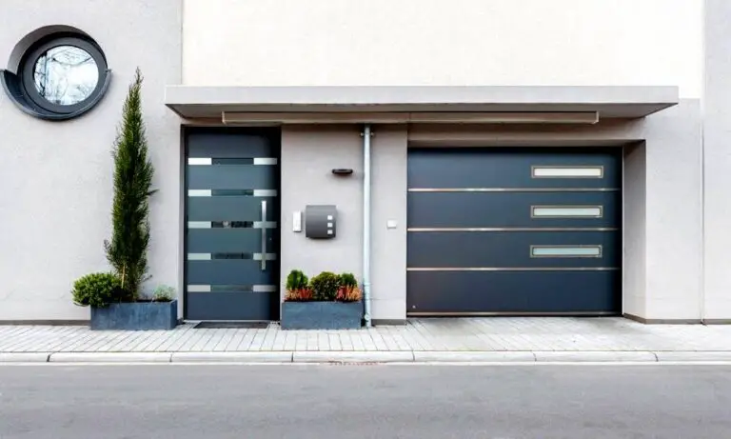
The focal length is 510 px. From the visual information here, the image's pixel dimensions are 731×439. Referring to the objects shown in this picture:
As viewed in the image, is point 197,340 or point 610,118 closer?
point 197,340

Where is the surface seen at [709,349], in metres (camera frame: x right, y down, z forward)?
(4.71, 1.77, 7.00)

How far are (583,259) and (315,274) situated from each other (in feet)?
16.3

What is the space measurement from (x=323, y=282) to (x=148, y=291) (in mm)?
2990

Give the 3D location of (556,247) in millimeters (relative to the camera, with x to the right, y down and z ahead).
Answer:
(3540, 512, 9484)

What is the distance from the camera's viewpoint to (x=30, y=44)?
343 inches

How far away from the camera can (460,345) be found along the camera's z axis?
7156mm

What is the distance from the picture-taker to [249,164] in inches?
356

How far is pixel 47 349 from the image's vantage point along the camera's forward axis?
6.84m

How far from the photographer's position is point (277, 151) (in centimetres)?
905

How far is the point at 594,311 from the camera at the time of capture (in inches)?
373

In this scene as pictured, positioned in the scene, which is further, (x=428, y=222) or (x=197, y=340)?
(x=428, y=222)

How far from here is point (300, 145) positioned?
28.2ft

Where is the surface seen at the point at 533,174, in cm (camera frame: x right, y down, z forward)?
(311, -83, 946)

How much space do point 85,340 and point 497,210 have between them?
278 inches

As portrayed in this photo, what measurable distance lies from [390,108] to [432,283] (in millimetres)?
3326

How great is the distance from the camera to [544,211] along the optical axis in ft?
31.1

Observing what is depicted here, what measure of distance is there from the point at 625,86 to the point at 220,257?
7.22m

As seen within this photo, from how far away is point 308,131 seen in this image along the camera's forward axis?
8.62 m

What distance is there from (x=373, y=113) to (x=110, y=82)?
4459 mm

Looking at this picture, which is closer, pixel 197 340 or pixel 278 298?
pixel 197 340
